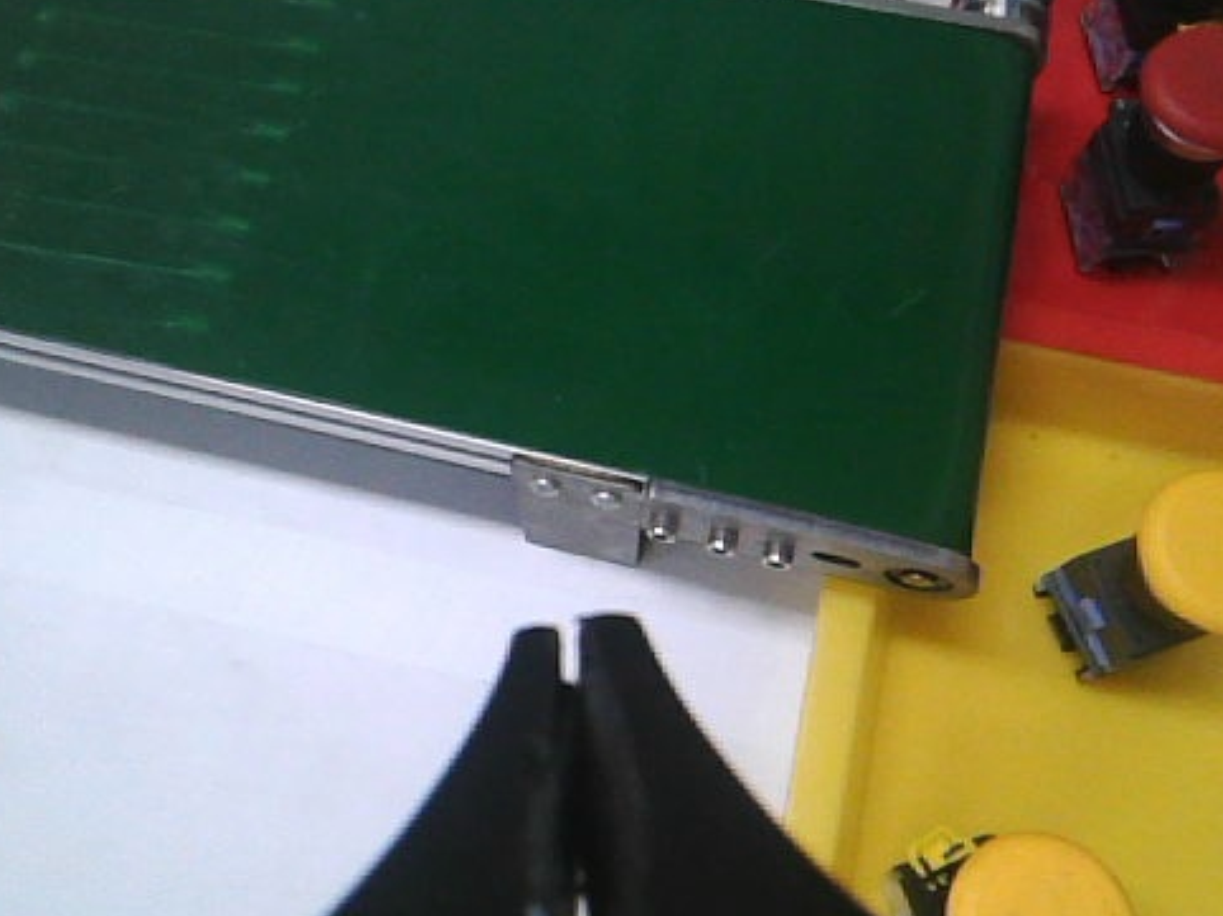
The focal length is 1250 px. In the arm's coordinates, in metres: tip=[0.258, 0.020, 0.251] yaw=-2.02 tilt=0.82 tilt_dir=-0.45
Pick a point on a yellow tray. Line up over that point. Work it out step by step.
Yellow tray: pixel (1219, 770)
Spot straight below the gripper: (598, 903)
Offset right in the picture: about 0.166 m
Offset up in the picture: about 0.031 m
Picture right, in the arm's axes = (cos(yaw), sin(yaw)) = (cos(-2.02), sin(-2.02)) = (-0.434, -0.901)
Picture up, in the arm's axes = (-sin(yaw), cos(yaw)) = (0.901, -0.434)
Move = offset right * picture right + offset up * picture up = 0.166 * (-0.434, -0.901) + 0.031 * (0.901, -0.434) = (-0.044, -0.163) m
Goal = tip + move = (0.258, 0.020) + (-0.044, -0.163) = (0.214, -0.143) m
Distance to move = sqrt((-0.044)^2 + (-0.163)^2) = 0.169 m
Lined up to begin with (within 0.02 m)? 0.169 >= 0.02, so no
